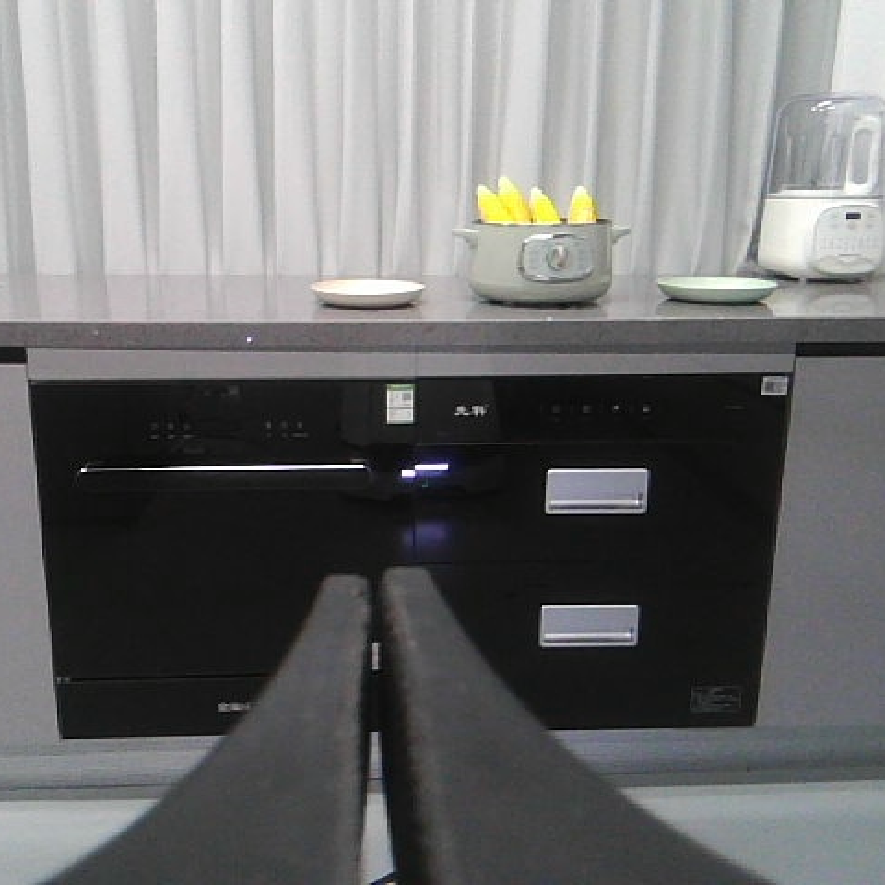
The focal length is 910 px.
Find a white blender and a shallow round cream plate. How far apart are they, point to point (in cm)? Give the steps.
White blender: pixel (825, 179), depth ≈ 186.1 cm
Shallow round cream plate: pixel (342, 294), depth ≈ 148.1 cm
Gap in the image plane ≈ 99.9 cm
Depth gap = 186.1 − 148.1 = 38.0 cm
Straight-line distance = √(gap in the image plane² + depth gap²) = √(99.9² + 38.0²) = 106.9 cm
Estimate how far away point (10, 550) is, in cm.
144.0
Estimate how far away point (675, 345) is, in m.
1.415
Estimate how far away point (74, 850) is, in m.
1.434
